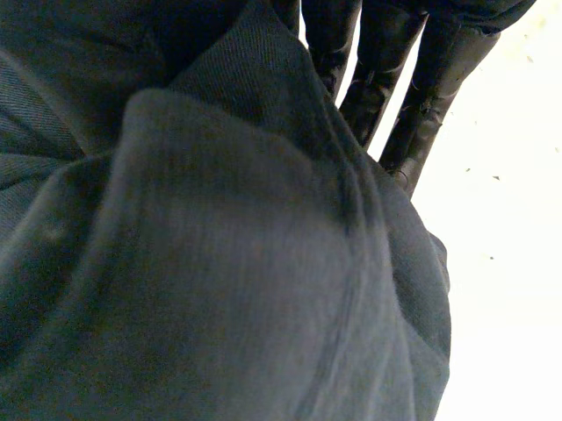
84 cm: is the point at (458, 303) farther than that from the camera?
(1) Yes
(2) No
(2)
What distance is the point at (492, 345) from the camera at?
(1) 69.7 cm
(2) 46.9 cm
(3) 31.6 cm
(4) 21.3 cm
(2)
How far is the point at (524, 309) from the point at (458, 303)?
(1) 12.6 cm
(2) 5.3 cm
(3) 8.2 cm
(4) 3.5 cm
(3)
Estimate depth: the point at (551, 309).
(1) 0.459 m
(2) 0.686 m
(1)
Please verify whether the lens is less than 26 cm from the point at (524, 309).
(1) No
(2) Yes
(1)
